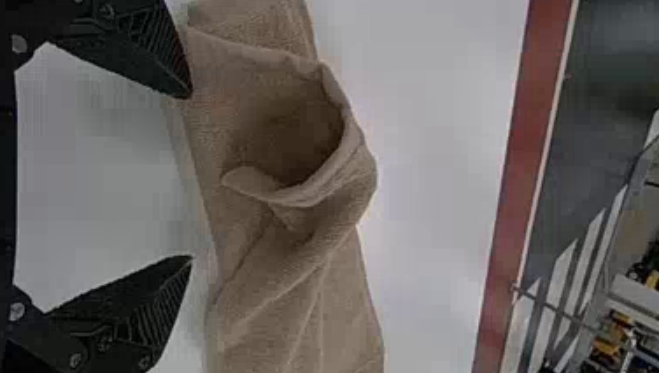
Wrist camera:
Which sits in front relative to the camera, the surface at (277, 2) or the surface at (570, 91)?
The surface at (277, 2).
Out of the surface at (290, 147) and the surface at (42, 298), which one is the farther away?
The surface at (290, 147).
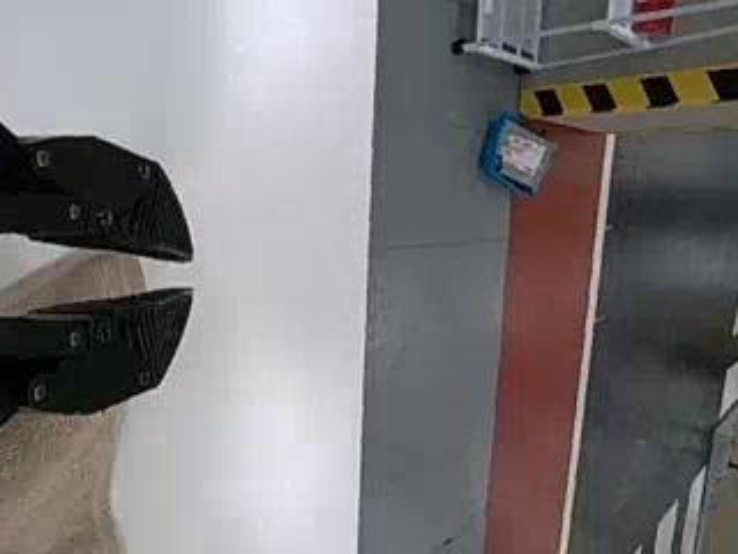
Which sits in front relative to the camera, the surface at (699, 370) or the surface at (510, 77)?
The surface at (510, 77).
Out of the surface at (513, 442) and the surface at (144, 402), which one is the farther away?
The surface at (513, 442).
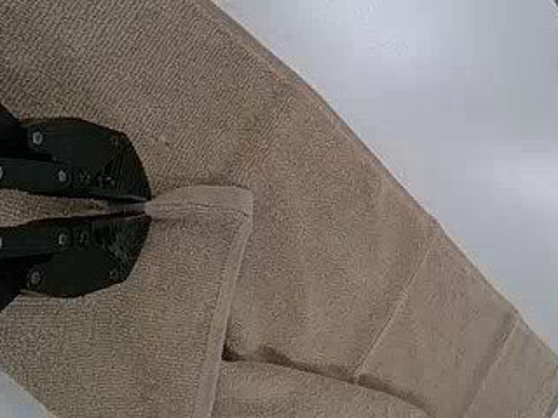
Which sits in front relative to the camera, the surface at (415, 194) or the surface at (98, 53)?
The surface at (98, 53).
Out of the surface at (525, 364) and the surface at (243, 350), which one is the farther away?
The surface at (525, 364).
